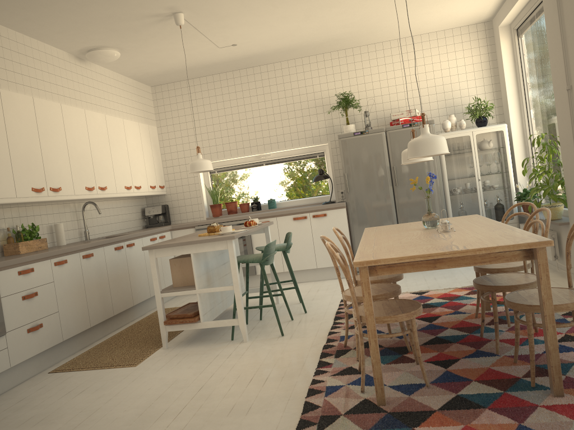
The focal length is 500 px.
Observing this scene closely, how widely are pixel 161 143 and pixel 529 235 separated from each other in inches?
220

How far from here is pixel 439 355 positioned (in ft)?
10.1

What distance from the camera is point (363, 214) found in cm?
604

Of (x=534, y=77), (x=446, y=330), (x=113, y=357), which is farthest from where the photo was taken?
(x=534, y=77)

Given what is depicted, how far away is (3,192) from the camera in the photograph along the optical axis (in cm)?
401

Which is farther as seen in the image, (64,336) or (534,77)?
(534,77)

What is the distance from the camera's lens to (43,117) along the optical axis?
462 cm

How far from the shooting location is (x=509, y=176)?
577 centimetres

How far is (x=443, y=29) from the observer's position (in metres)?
6.21

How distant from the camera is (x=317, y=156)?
6.80 meters

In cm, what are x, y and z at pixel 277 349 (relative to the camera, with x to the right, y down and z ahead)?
(-7, 102, 368)

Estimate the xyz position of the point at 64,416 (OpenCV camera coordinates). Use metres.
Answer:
(-1.33, 1.22, 2.96)

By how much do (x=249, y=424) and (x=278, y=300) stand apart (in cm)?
270

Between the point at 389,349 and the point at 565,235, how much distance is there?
2391mm

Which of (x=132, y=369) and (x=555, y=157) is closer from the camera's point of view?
(x=132, y=369)

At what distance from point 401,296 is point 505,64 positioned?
3193 mm

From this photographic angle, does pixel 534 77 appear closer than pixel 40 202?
No

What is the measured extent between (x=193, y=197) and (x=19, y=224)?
267 centimetres

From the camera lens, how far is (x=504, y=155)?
5.77 metres

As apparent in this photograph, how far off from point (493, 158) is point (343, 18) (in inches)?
92.9

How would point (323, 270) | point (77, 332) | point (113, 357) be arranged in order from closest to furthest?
1. point (113, 357)
2. point (77, 332)
3. point (323, 270)

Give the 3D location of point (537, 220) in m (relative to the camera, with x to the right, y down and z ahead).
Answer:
(1.53, 0.05, 3.03)

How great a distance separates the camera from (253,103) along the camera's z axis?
6.75 meters
